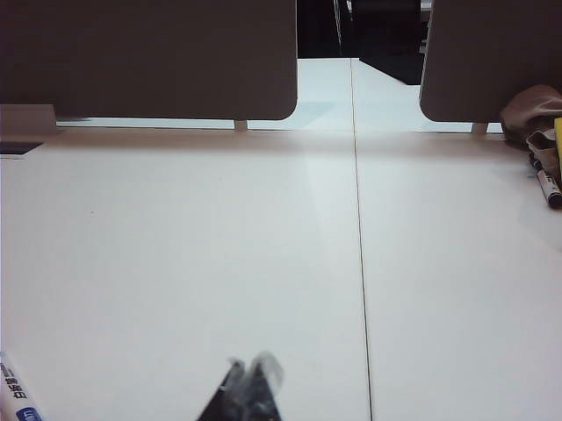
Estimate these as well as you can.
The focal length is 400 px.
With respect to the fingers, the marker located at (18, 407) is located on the left.
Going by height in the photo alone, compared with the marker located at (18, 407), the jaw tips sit higher.
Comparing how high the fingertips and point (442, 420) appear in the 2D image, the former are higher.
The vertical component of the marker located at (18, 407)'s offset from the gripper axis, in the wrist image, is 155mm down.
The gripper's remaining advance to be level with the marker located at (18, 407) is 82mm.
